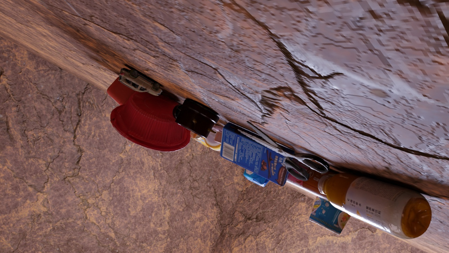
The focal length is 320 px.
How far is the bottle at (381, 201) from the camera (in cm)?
50.6
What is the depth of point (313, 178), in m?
0.636
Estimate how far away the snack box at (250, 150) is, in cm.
67.9
